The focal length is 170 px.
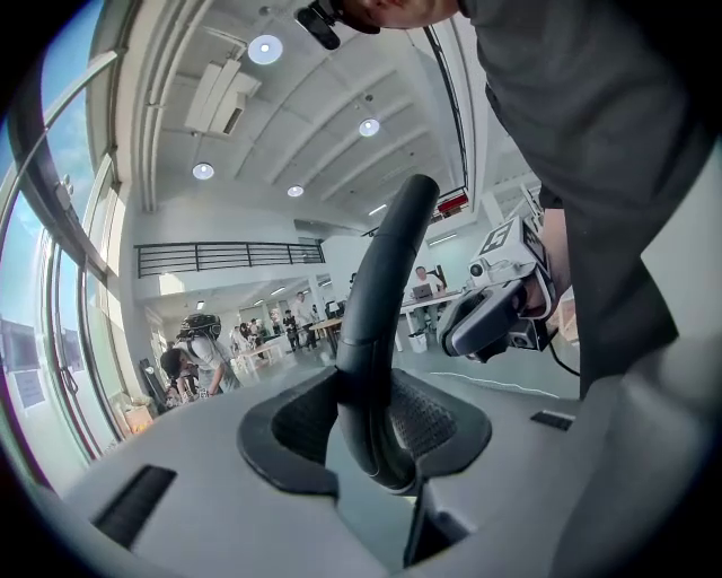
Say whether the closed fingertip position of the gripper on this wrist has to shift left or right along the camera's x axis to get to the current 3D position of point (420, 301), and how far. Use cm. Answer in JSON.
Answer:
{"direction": "right", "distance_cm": 90.0}

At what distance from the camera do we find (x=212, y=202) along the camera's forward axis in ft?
12.976

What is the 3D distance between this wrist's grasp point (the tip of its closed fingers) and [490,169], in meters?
3.368

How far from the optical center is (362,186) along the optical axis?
7.524 m

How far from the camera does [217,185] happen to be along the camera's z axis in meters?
4.048

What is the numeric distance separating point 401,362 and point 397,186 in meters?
8.653

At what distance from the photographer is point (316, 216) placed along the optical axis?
7.514m

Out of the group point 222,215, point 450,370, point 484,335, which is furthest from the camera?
point 222,215

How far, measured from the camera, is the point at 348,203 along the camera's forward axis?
8.636 meters

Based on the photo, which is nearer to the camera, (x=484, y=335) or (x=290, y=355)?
(x=484, y=335)

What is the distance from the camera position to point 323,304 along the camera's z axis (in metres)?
6.280

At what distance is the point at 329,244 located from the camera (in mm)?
6669

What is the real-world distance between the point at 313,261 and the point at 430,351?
5.873m

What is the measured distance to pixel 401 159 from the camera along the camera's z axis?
6208mm

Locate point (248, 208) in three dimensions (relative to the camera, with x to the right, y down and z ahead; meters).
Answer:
(-3.853, -2.707, 4.957)

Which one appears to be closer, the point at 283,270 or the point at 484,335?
the point at 484,335

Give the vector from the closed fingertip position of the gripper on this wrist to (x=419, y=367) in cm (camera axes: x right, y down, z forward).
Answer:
(73.1, 97.2, 188.1)

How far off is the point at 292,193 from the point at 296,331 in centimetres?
473.9

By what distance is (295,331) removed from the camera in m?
5.539

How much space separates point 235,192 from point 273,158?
172.5cm

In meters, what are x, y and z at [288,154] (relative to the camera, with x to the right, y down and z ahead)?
(-2.419, -4.432, 4.594)

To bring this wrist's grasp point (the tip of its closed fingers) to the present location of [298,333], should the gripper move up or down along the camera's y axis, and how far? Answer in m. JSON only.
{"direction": "down", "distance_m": 1.571}

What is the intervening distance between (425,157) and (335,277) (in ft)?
21.662

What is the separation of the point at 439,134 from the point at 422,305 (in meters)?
5.652

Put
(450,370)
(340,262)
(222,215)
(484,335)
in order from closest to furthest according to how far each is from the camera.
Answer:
(484,335), (450,370), (222,215), (340,262)

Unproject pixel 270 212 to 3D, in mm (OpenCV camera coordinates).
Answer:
(-3370, -2759, 5631)

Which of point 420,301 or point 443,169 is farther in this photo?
point 443,169
